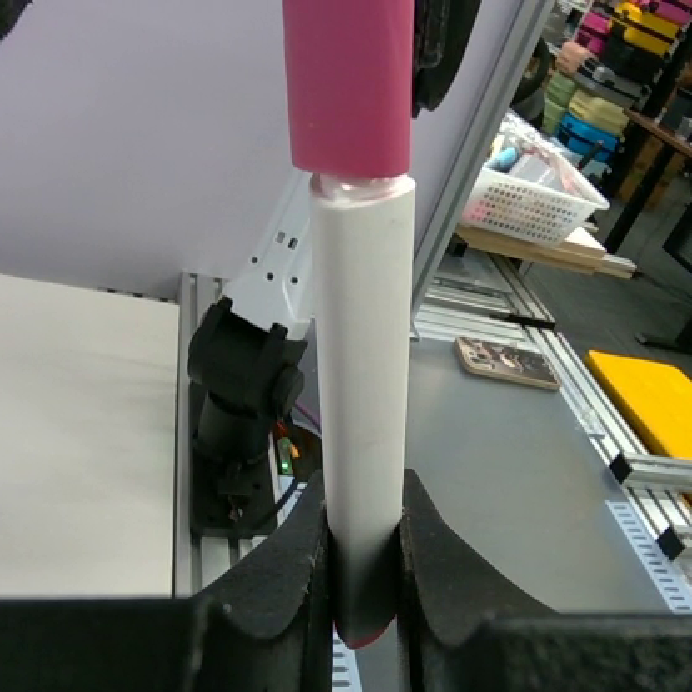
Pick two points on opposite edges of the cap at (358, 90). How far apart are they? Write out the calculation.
Physical size ≈ 1.4 cm
Endpoints: (287, 90), (412, 90)
Apparent size = 412 − 287 = 125 px
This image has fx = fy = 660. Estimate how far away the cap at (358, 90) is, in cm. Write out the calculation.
Distance = focal length × physical size ÷ apparent size = 660 × 1.4 ÷ 125 = 7.4 cm
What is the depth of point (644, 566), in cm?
67.8
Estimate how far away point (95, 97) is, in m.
0.66
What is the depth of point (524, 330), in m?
1.02
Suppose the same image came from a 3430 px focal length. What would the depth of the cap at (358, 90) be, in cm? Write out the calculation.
Distance = focal length × physical size ÷ apparent size = 3430 × 1.4 ÷ 125 = 38.4 cm
